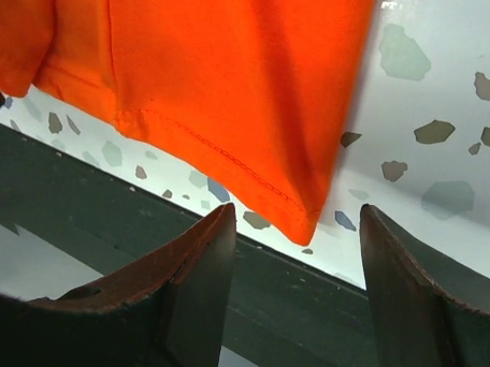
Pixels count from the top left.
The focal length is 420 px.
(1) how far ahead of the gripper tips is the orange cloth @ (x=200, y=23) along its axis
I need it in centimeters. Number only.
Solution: 6.1
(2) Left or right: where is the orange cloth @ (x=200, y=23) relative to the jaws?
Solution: left
